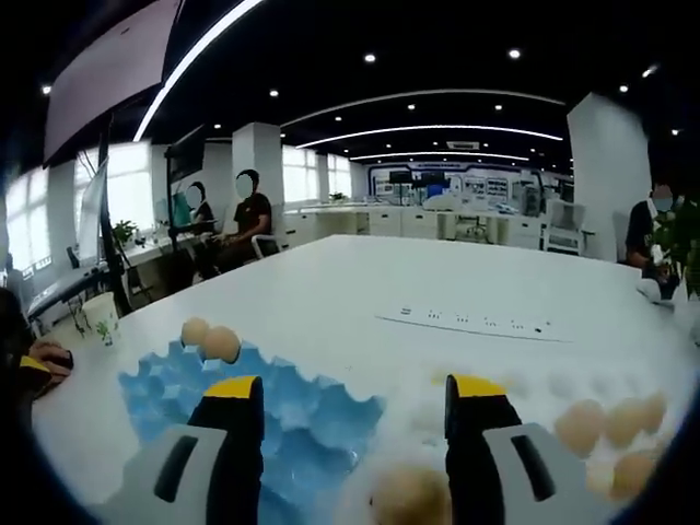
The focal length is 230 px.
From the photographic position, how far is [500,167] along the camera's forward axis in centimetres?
471.9

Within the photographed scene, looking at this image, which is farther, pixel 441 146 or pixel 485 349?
pixel 441 146

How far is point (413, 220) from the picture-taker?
2414mm

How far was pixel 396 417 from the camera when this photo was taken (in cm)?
12.9

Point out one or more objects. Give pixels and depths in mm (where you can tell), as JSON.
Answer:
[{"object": "white tray", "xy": [514, 388], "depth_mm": 159}, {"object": "white power strip", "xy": [470, 321], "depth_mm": 287}, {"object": "paper cup", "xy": [105, 317]}, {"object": "blue egg tray", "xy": [295, 411], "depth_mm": 131}]

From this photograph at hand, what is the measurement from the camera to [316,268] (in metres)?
0.562

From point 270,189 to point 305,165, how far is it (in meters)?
2.139

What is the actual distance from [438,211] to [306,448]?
2523 mm

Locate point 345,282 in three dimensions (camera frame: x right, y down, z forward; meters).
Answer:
(-0.017, 0.024, 0.463)

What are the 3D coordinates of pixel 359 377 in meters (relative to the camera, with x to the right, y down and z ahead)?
(0.006, 0.104, 0.209)

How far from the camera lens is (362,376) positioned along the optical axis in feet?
0.688

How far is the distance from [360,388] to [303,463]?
10.7 cm

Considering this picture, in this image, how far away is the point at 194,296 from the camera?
41.0cm

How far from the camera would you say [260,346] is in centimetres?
26.1

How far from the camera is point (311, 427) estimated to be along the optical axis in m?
0.119

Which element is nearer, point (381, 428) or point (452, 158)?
point (381, 428)

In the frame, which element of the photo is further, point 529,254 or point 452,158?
point 452,158

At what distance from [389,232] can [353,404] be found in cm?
252.0
